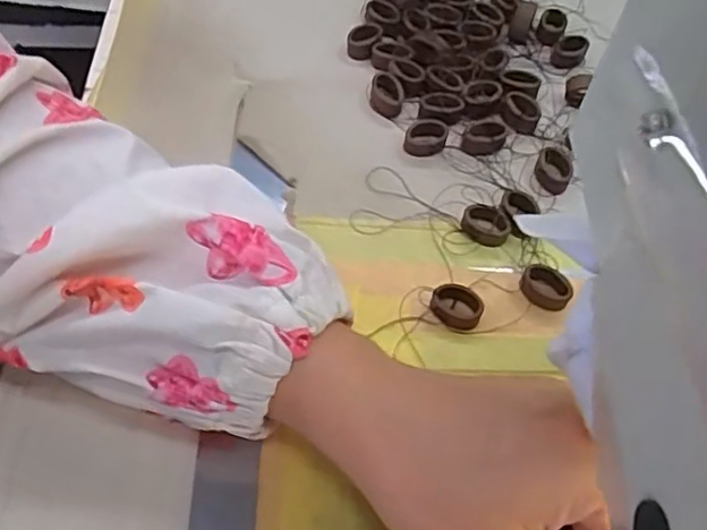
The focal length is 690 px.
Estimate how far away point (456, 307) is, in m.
0.272
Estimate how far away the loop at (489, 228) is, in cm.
29.8
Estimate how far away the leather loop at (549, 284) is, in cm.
28.3
